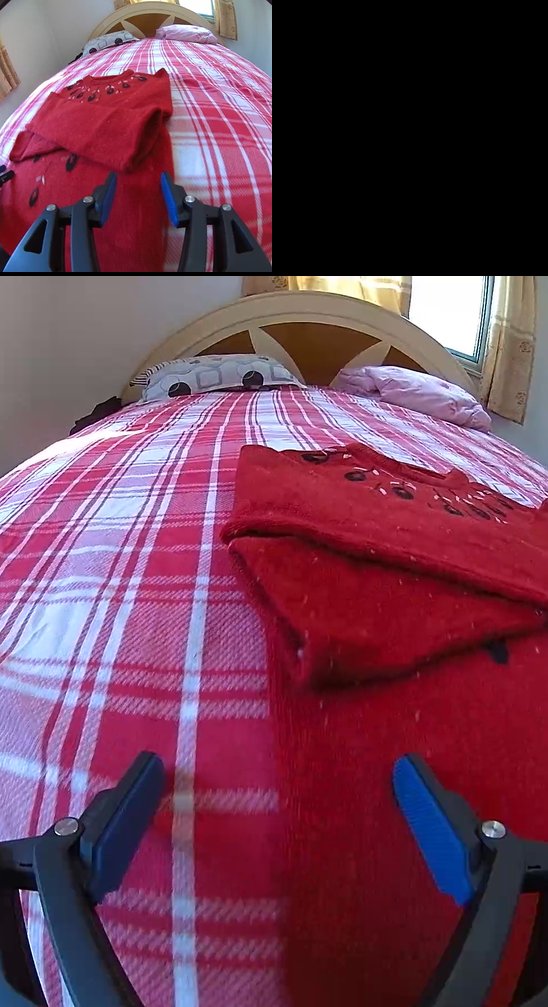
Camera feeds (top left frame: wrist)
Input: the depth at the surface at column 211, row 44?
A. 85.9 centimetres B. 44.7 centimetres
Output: A
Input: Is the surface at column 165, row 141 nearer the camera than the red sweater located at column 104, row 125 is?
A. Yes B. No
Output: A
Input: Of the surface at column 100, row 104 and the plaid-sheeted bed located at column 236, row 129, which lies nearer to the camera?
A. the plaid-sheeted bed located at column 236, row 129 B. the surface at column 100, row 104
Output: A
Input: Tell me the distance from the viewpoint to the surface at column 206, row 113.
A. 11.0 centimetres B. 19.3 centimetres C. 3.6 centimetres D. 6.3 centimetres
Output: B
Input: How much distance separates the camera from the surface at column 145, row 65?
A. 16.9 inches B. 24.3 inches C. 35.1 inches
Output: A
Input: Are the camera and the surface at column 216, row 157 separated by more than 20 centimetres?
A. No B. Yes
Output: A
